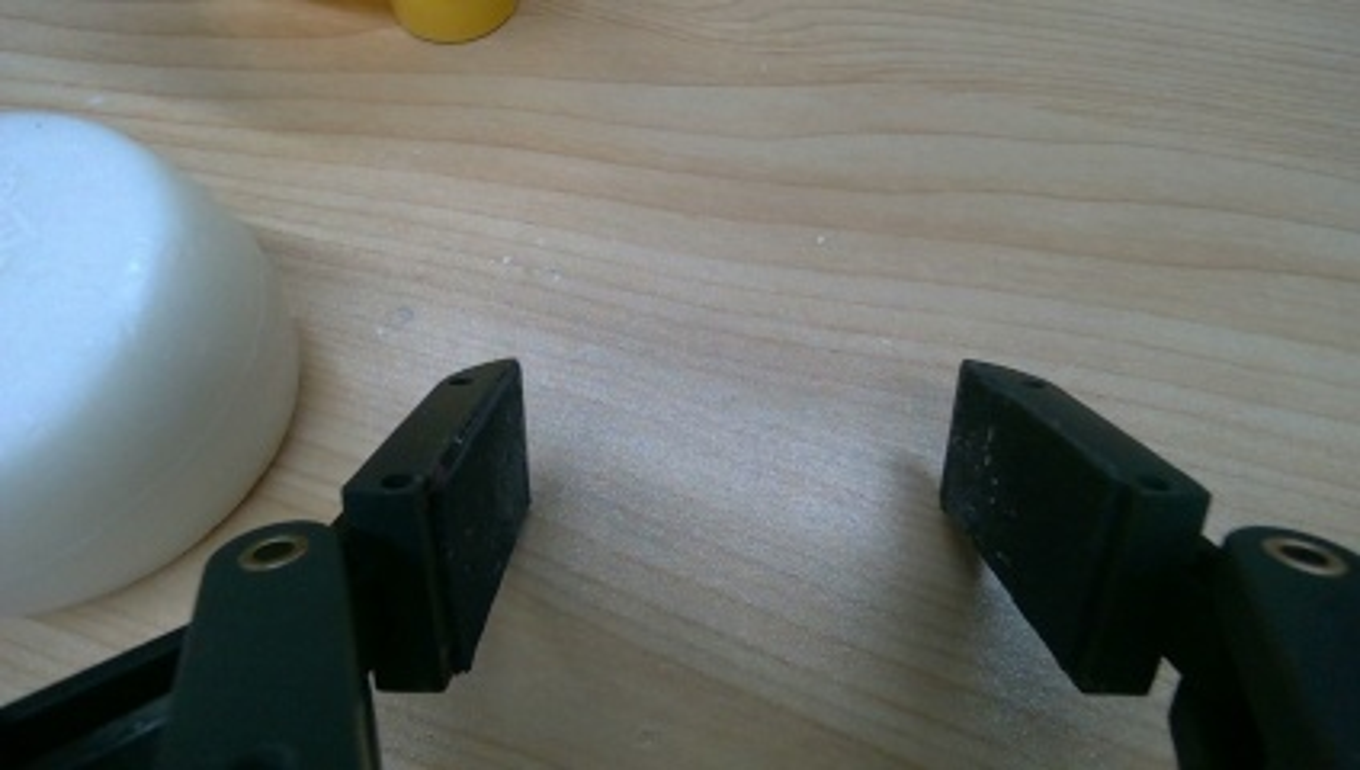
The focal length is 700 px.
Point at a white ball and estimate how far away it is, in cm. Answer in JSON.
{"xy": [149, 344], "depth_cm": 8.2}
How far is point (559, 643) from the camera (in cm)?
9.7
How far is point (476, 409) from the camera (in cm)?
7.8
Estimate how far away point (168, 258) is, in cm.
8.5
